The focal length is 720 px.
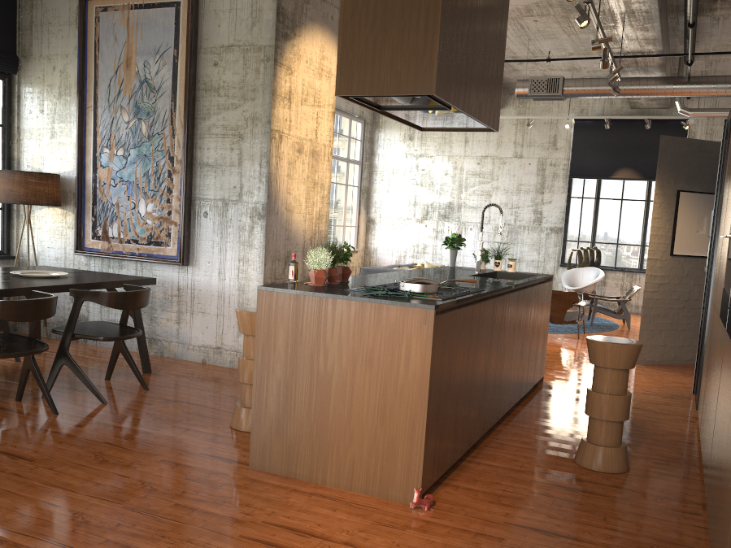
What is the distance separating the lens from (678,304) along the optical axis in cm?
1008

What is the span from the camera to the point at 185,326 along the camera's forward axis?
8300 mm

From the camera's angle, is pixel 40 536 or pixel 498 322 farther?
pixel 498 322

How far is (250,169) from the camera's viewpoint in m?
7.86

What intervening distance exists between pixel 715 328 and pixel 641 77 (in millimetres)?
8177

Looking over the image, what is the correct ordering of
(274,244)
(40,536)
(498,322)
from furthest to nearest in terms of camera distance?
(274,244) → (498,322) → (40,536)

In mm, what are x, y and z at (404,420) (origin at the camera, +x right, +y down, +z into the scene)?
(241, 907, 4425)

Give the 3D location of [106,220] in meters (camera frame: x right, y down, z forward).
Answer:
(-3.09, -0.63, 8.62)

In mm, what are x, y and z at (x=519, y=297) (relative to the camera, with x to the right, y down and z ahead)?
(1424, 222, 6651)

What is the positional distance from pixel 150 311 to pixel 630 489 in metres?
5.73

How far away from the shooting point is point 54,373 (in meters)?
6.31

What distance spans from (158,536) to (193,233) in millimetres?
4862

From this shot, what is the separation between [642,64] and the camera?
1240cm

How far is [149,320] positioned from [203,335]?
79 centimetres

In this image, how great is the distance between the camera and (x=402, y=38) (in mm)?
4397

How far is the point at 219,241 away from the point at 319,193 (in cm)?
149

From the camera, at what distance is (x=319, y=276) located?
16.7 ft

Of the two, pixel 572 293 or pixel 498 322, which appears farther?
pixel 572 293

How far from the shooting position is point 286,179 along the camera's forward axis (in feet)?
26.7

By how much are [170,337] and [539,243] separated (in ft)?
37.5

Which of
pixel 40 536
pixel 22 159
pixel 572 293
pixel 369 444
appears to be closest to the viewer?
pixel 40 536

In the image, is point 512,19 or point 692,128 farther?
point 692,128

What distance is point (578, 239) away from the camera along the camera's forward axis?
17400 mm
